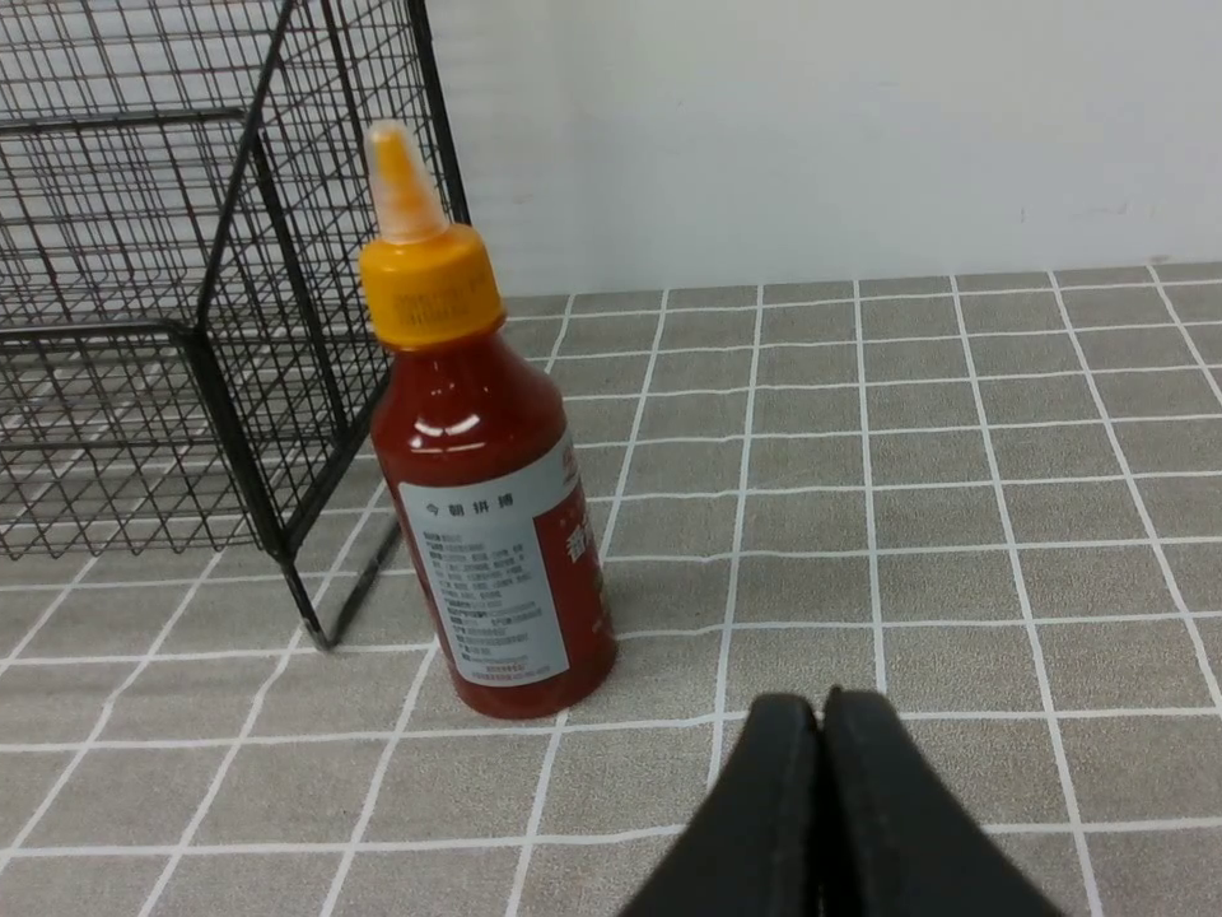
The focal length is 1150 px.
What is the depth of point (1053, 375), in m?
0.501
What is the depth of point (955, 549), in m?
0.409
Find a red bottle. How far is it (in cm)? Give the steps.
Location: (471, 437)
Endpoints: (370, 130), (562, 707)
Apparent size = sqrt((562 - 370)**2 + (707 - 130)**2) = 608 px
True size ~ 17.4 cm
Depth = focal length * true size / apparent size = 1150 * 17.4 / 608 = 32.9 cm
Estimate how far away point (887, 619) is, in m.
0.381
